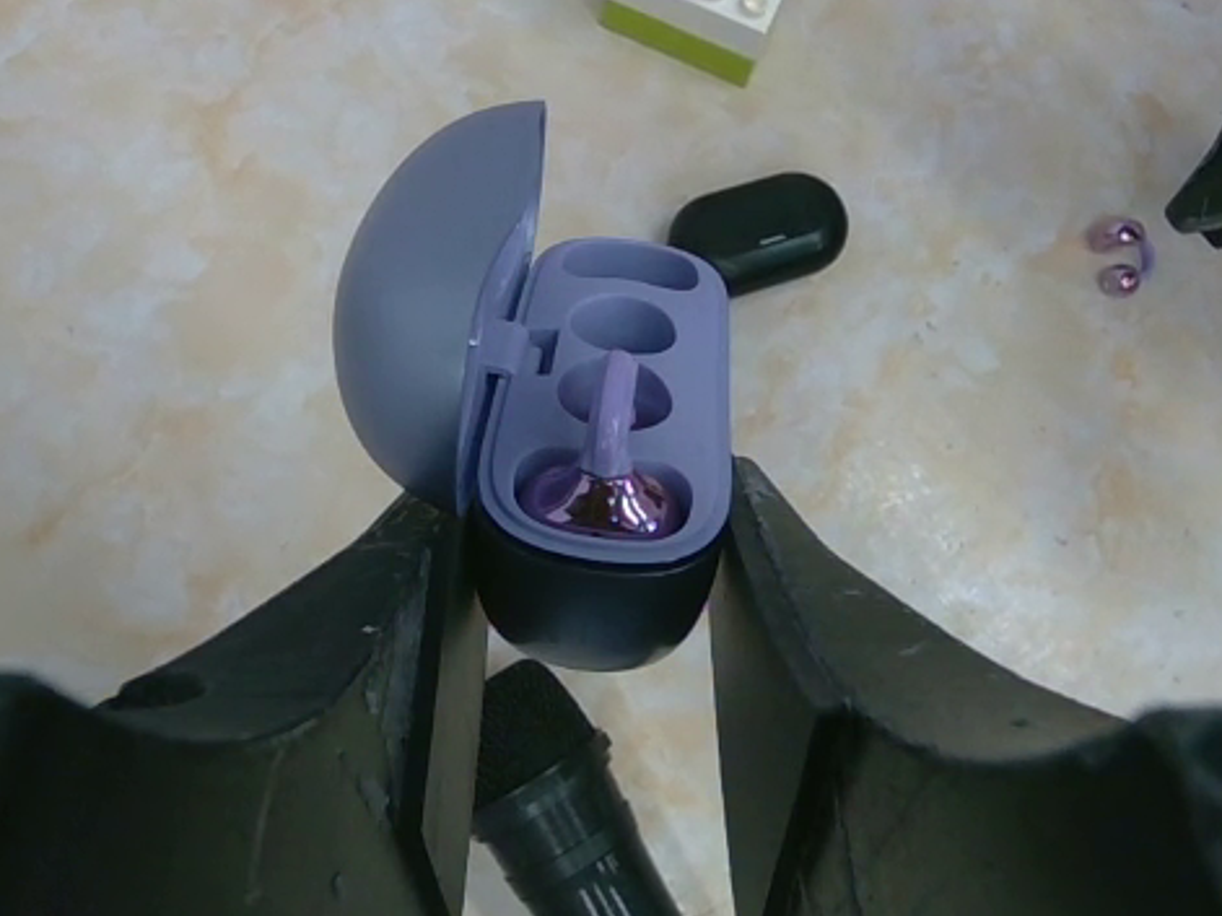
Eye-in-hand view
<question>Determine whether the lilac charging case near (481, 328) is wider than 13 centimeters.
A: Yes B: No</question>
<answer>B</answer>
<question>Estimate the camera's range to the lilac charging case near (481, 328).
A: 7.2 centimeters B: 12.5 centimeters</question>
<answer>B</answer>
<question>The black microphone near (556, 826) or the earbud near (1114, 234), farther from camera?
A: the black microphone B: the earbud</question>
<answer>B</answer>
